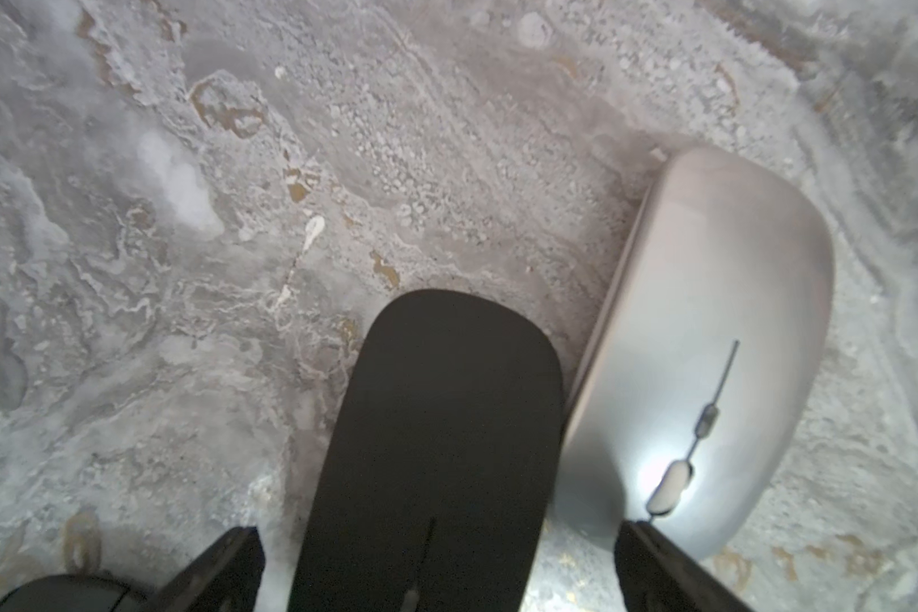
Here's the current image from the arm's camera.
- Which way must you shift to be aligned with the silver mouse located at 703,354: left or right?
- Right.
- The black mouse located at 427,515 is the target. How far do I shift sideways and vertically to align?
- 0.3cm to the left and 1.1cm up.
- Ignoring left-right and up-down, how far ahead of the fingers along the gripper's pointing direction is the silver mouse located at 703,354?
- 1.8cm.
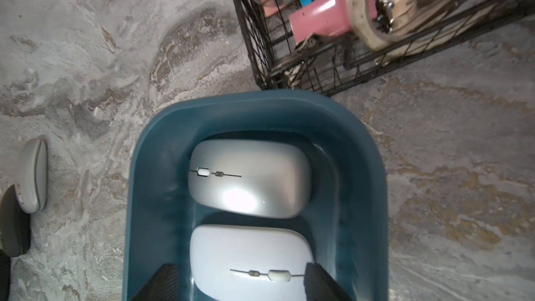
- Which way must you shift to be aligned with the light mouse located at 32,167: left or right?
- Left.
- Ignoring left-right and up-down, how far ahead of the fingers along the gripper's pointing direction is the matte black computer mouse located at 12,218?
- 17.9cm.
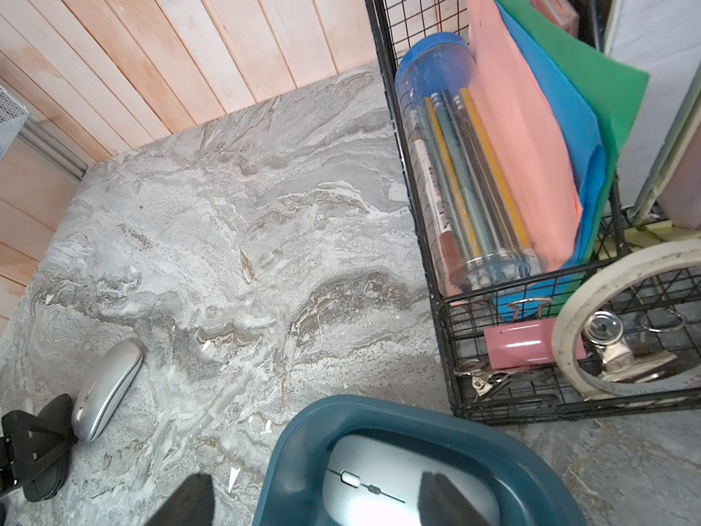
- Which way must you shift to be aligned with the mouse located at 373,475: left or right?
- Right.
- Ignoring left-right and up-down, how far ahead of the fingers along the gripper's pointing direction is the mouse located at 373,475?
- 8.6cm.
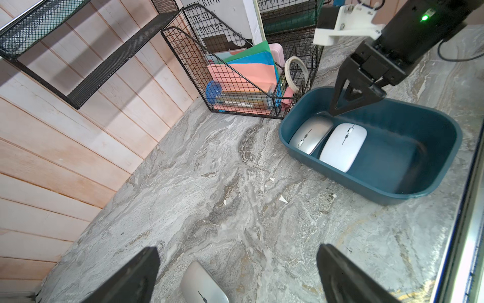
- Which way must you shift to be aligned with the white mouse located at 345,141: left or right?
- Right.
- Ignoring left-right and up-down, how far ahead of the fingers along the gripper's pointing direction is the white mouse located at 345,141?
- 23.9cm.
